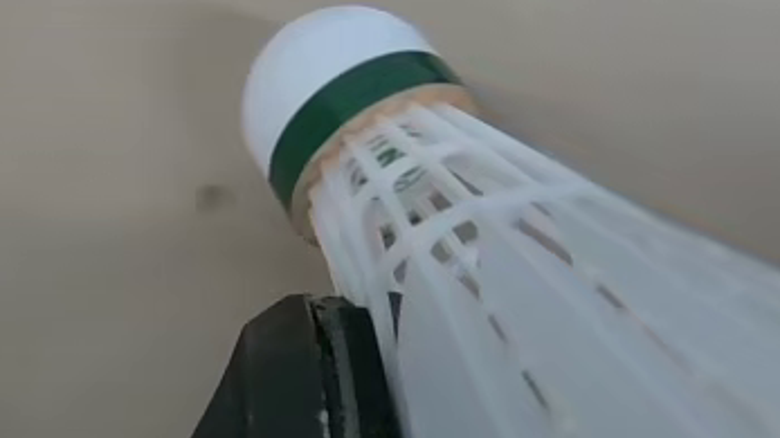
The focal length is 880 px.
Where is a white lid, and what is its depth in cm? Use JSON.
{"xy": [324, 43], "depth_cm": 10.0}
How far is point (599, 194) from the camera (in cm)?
8.1
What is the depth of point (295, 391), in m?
0.072
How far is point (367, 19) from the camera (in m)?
0.103
